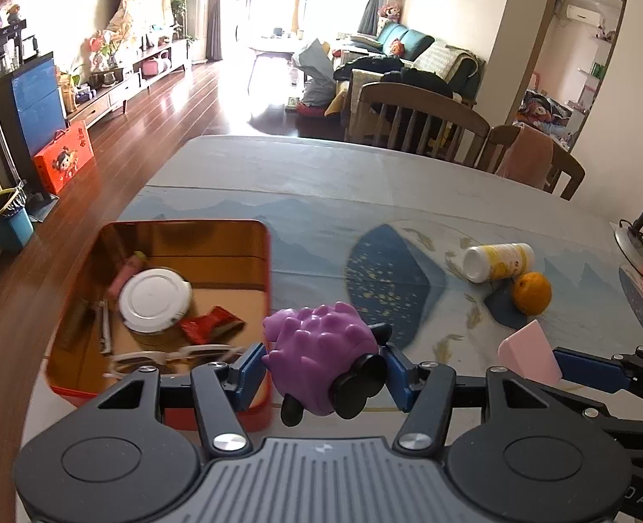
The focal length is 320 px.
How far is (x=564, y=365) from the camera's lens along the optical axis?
0.139 meters

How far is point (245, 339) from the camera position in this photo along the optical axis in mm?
276

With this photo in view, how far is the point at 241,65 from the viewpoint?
3624 millimetres

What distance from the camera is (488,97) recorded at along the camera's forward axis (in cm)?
169.9

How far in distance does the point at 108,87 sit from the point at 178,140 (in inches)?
39.65

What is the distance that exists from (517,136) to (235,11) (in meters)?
4.476

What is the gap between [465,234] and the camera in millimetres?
430

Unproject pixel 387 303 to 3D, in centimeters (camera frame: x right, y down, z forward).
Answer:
(6.9, 4.4, 32.8)

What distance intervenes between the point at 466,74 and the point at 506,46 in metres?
0.364

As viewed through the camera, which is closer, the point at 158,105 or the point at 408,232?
the point at 408,232

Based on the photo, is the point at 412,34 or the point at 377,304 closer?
the point at 377,304

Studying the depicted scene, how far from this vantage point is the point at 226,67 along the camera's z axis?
11.745ft

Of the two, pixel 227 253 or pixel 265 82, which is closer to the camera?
pixel 227 253

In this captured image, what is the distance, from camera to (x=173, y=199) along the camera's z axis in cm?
40.2

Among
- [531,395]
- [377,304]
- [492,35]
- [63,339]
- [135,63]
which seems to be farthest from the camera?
[135,63]

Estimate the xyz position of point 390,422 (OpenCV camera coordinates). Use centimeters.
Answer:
(5.9, 13.7, 24.0)

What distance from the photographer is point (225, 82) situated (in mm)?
3071

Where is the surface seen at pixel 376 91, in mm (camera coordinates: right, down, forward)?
(171, -538, 887)

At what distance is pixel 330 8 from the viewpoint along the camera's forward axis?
3.439 metres

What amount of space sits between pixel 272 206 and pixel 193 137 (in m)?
2.048

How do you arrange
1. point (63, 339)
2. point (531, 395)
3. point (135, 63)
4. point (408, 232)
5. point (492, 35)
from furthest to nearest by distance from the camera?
point (135, 63), point (492, 35), point (408, 232), point (63, 339), point (531, 395)

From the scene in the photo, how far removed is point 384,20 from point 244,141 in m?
4.356

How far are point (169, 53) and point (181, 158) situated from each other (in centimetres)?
363.6
